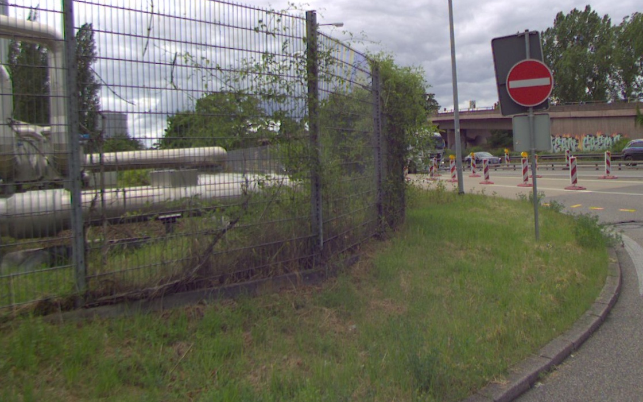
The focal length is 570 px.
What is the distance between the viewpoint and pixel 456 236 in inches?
342

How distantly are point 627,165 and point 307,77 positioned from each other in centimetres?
3259

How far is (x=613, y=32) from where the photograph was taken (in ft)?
247

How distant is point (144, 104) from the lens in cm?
477

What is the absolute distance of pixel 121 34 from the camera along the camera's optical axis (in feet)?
14.5

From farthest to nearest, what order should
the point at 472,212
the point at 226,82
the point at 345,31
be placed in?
the point at 472,212
the point at 345,31
the point at 226,82

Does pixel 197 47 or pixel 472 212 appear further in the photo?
pixel 472 212

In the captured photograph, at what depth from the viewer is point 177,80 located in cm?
461

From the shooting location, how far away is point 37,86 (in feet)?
13.6

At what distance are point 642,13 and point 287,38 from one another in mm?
80715

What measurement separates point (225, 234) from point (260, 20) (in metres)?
2.08

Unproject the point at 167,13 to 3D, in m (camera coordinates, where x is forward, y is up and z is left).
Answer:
(4.77, 1.52, 1.29)

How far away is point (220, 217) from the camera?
5377 mm

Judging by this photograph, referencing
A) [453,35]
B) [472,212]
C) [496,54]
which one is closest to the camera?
[496,54]

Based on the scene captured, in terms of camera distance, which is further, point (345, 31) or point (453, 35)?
point (453, 35)

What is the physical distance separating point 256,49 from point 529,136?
231ft

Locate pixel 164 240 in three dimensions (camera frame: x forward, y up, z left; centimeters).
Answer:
(907, -58, 242)

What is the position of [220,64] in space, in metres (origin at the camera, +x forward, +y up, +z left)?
(5.14, 1.19, 0.92)

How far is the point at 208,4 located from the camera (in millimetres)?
4841

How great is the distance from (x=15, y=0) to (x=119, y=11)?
726mm

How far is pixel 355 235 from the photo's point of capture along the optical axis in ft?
24.0

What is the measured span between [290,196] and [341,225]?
68 cm

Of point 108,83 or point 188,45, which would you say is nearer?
point 108,83
